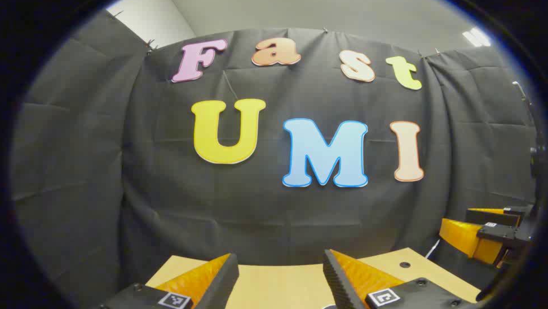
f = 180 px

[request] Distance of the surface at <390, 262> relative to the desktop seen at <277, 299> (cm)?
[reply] 57.9
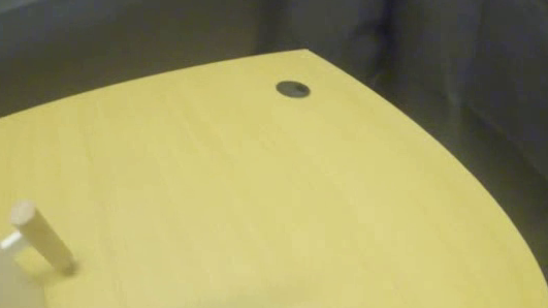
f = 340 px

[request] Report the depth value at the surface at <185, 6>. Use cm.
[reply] 51.3
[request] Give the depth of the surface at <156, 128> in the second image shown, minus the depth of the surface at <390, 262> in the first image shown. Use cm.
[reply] -19.2
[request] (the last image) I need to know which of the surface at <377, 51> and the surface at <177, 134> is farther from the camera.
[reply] surface at <377, 51>
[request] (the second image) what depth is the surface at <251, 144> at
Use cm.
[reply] 39.1
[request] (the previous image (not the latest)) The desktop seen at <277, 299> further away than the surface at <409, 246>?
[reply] No.
